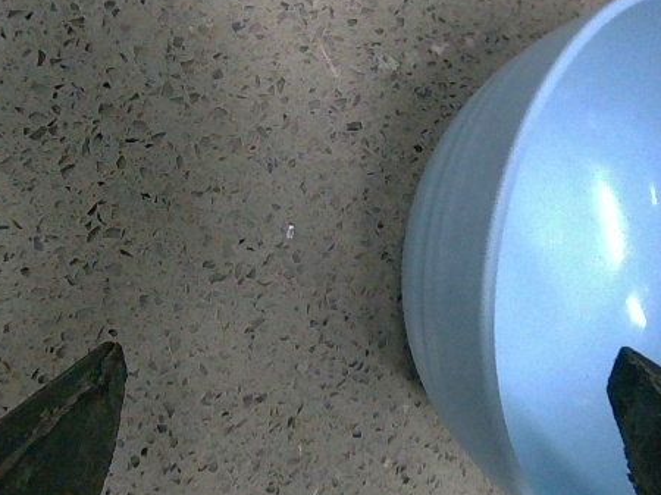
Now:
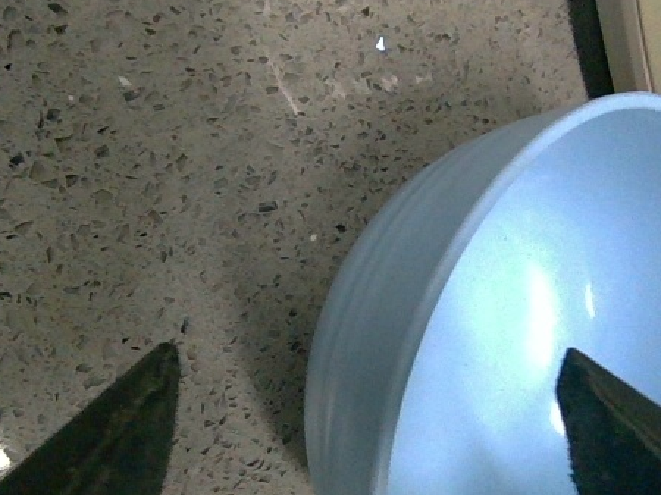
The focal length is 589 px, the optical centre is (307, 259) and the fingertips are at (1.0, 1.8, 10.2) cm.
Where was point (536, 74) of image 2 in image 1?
[585, 8]
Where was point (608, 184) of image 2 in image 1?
[654, 80]
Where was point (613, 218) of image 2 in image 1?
out of view
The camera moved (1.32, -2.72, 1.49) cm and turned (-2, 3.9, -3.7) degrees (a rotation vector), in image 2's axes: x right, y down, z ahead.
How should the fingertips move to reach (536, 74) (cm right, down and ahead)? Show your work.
Same point in image 1: (585, 8)
Lens distortion: small
Corrected for the turn = (585, 8) rotated by (2, -3.9, 3.7) degrees = (557, 8)
Shift in y = 8 - 74 = -66 px
Pixels from centre = 8 - 259 = -251 px
Depth = (focal length * move down - pixels from centre * move ahead) / shift = (589 * (-2.72) - (-251) * 1.49) / (-66) = (-1602.08 - (-373.99)) / (-66) = -1228.09 / (-66) = 18.6 cm
Right of the camera = (x - centre x) * depth / focal length = (536 - 307) * 18.6 / 589 = 7.2 cm
Down from the camera = (y - centre y) * depth / focal length = (74 - 259) * 18.6 / 589 = -5.8 cm
From the fingertips = (right, down, depth) - fingertips = (7.2, -5.8, 18.6) - (1.0, 1.8, 10.2) = (6.2, -7.6, 8.4) cm
Between the fingers? no
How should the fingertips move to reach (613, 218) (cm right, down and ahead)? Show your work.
Same point in image 1: out of view, so can't triangulate
Depth ≈ 16.5 cm
Right of the camera = (x - centre x) * depth / focal length = (613 - 307) * 16.5 / 589 = 8.6 cm
Down from the camera = (y - centre y) * depth / focal length = (218 - 259) * 16.5 / 589 = -1.1 cm
From the fingertips = (right, down, depth) - fingertips = (8.6, -1.1, 16.5) - (1.0, 1.8, 10.2) = (7.6, -2.9, 6.3) cm
Between the fingers? no
